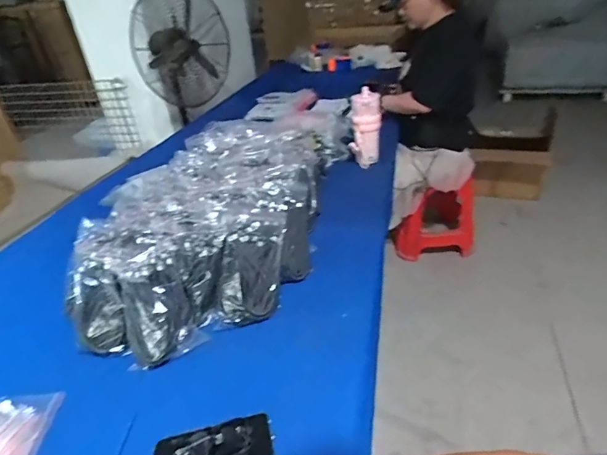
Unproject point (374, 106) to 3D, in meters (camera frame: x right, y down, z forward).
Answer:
(0.210, -0.356, 1.181)

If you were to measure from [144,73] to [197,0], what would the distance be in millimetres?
402

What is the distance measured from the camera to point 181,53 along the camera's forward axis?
180.8cm

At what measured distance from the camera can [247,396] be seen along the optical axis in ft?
2.76

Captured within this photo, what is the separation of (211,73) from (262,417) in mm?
1820

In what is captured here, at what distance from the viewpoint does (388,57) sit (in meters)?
2.40

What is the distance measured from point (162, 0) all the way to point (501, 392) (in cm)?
201.6

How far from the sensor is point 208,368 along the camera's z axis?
85.3 cm

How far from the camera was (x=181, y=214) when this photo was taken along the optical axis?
0.79 m

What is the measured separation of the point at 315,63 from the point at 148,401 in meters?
2.14

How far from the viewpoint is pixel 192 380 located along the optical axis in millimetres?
856

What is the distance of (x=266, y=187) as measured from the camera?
845mm

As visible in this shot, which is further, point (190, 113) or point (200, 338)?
point (190, 113)

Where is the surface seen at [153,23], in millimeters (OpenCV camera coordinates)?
(-660, -899, 1764)

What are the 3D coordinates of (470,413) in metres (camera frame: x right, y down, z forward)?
(0.583, 0.650, 1.398)

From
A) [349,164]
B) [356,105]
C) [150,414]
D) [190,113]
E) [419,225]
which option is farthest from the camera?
[190,113]

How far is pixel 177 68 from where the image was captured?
72.94 inches

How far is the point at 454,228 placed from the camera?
81.67 inches

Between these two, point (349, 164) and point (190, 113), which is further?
point (190, 113)

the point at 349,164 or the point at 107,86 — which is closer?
the point at 349,164

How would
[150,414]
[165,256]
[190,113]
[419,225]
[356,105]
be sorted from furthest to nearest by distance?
[190,113]
[419,225]
[356,105]
[150,414]
[165,256]

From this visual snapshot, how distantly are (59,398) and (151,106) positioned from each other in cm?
182.8

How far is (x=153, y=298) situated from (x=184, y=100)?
1578mm
